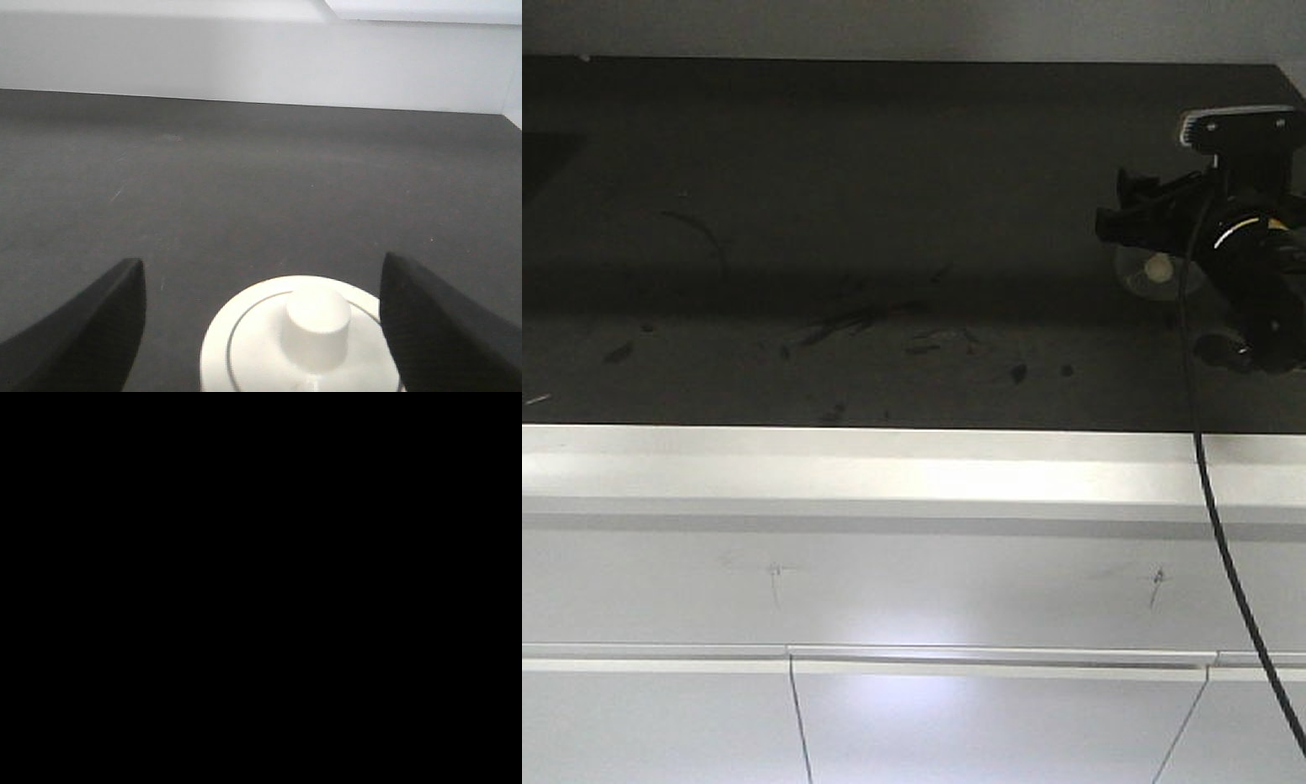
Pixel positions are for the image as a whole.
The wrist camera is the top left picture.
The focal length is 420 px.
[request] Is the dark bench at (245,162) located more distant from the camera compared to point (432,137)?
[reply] No
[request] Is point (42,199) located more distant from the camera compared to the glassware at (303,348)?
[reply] Yes
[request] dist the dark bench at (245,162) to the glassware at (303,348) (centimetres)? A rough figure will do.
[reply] 34 centimetres
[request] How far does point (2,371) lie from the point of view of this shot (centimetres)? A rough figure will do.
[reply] 6 centimetres
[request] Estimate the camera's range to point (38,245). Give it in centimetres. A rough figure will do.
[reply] 34 centimetres
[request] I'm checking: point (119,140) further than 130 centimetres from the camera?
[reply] No
